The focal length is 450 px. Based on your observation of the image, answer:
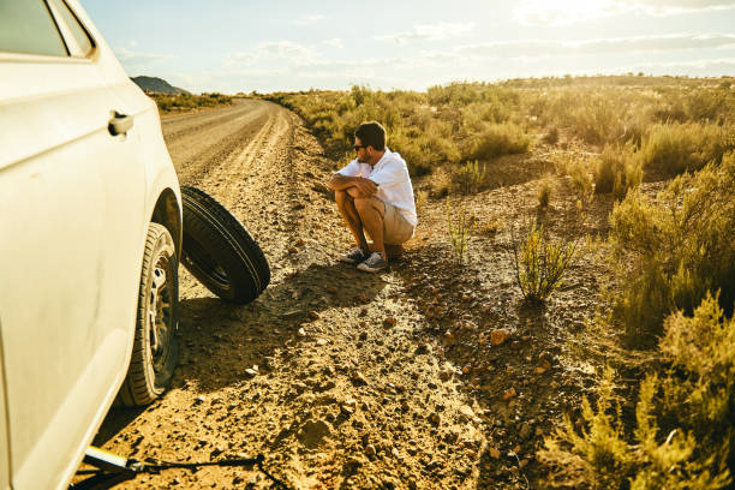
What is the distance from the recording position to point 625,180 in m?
5.86

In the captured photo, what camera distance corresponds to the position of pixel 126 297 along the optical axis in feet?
5.66

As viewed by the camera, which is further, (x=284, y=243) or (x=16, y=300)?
(x=284, y=243)

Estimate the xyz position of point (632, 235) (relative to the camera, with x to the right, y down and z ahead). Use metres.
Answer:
(2.04, -0.07, 3.50)

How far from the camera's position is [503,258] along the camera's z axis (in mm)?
4559

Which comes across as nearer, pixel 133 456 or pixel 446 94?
pixel 133 456

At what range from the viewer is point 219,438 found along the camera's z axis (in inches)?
91.0

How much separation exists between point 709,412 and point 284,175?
286 inches

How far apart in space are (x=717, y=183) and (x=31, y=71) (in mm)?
4451

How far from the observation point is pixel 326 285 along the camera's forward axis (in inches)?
167

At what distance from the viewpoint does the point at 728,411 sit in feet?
5.65

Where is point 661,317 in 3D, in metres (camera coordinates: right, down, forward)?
(1.67, 0.41, 2.59)

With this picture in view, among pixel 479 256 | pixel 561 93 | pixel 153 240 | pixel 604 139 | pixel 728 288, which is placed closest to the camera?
pixel 153 240

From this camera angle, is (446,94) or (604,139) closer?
(604,139)

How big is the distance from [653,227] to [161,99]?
3136 cm

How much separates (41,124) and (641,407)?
2.20 m

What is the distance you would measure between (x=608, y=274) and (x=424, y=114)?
38.1 feet

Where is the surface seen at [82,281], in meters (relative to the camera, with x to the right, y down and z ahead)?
(-0.84, 0.11, 1.34)

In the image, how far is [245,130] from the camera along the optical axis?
15.5m

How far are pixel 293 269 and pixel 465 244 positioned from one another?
177 centimetres

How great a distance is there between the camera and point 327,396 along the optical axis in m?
2.66

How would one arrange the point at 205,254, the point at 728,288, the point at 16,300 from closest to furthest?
1. the point at 16,300
2. the point at 728,288
3. the point at 205,254

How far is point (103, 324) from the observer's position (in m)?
1.51
